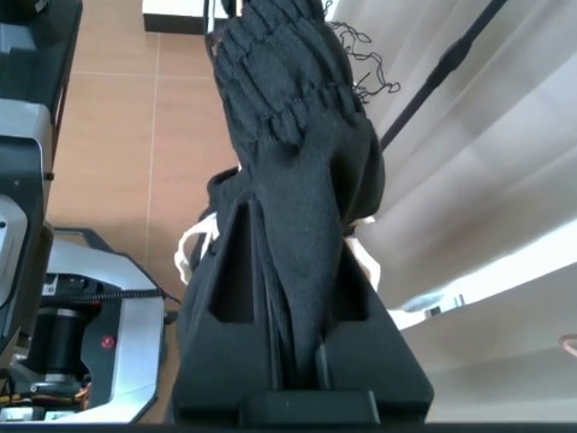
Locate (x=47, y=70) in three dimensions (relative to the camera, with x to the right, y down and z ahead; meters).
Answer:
(-0.302, -0.184, 0.452)

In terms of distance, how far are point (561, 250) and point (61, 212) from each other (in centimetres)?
135.2

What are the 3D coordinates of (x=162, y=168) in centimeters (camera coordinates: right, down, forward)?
(-46.3, -17.4, 137.9)

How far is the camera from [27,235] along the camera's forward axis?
1.274ft

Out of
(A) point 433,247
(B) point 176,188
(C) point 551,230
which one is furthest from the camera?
(B) point 176,188

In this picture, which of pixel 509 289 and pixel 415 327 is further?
pixel 415 327

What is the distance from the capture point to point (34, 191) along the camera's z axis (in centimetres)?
40.9

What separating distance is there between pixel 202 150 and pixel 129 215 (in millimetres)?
370

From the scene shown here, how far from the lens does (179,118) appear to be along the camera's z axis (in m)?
1.484

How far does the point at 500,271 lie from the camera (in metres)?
0.887

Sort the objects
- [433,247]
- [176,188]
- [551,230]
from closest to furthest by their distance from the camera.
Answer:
[551,230]
[433,247]
[176,188]

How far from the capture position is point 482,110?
872mm

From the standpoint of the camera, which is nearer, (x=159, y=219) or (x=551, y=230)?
(x=551, y=230)

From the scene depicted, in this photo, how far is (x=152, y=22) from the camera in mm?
1611

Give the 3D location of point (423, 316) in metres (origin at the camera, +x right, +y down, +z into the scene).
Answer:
(0.415, 0.312, 1.244)

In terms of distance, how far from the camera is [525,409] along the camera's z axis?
866mm

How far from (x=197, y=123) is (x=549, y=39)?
1125 mm

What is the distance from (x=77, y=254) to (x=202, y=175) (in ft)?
1.865

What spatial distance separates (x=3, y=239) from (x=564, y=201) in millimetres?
860

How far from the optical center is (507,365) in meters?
0.913

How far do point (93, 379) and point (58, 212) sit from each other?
25.30 inches

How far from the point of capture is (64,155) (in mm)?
1312

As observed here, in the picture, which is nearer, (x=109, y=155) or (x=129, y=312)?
(x=129, y=312)
